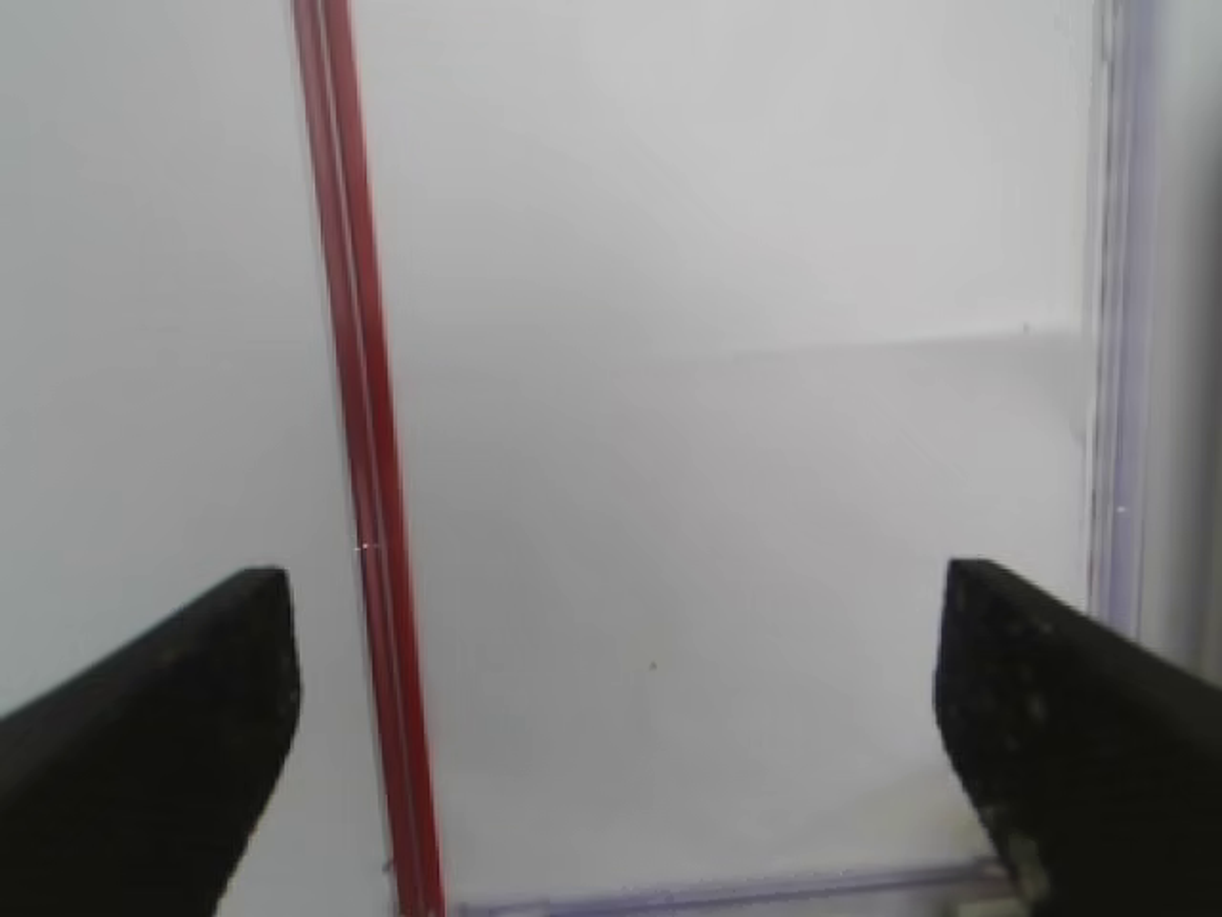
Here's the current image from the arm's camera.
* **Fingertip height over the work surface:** 8.8 centimetres
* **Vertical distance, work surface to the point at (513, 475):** 0.0 centimetres
